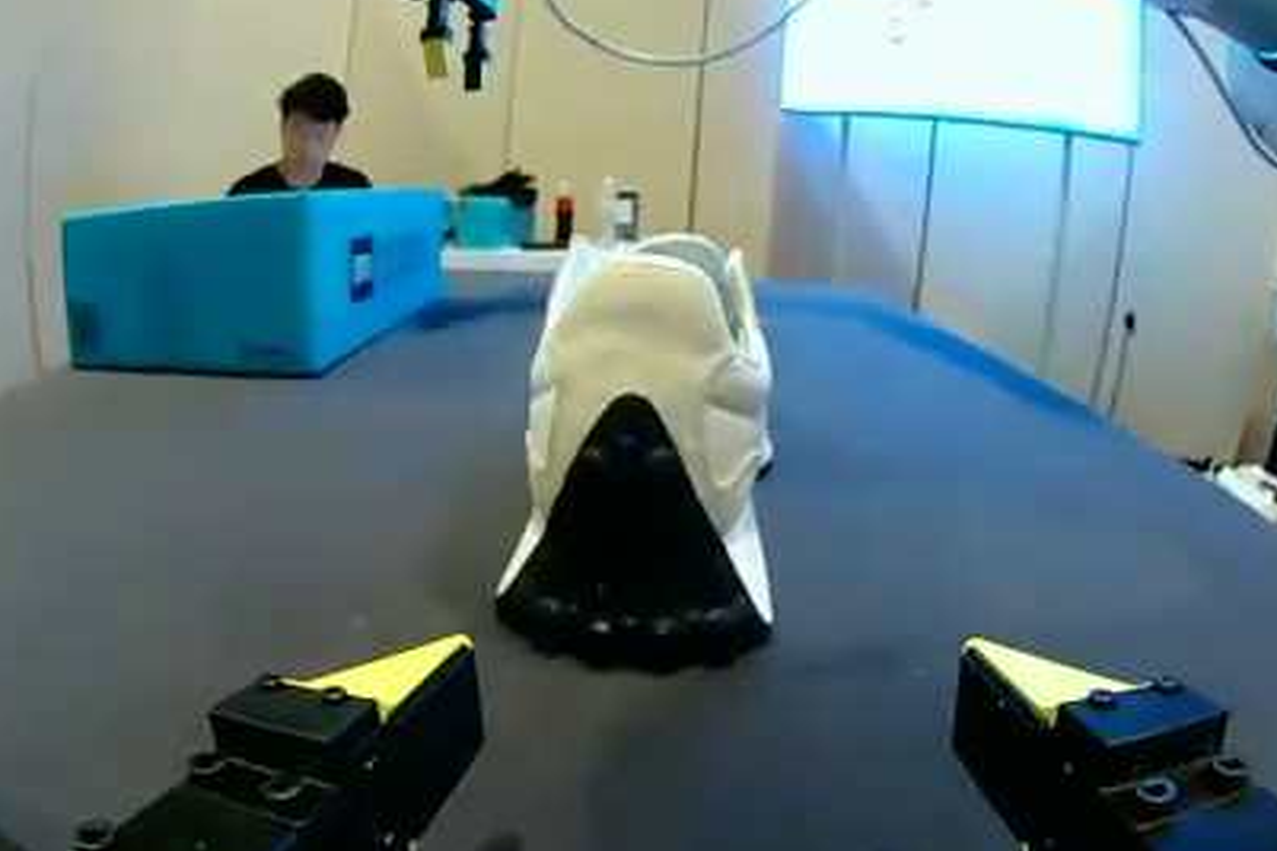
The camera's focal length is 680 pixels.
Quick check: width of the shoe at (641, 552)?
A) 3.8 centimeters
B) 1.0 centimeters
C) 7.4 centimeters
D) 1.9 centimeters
C
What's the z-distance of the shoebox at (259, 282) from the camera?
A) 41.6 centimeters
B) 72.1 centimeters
A
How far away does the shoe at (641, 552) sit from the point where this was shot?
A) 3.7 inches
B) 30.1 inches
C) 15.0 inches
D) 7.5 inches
D
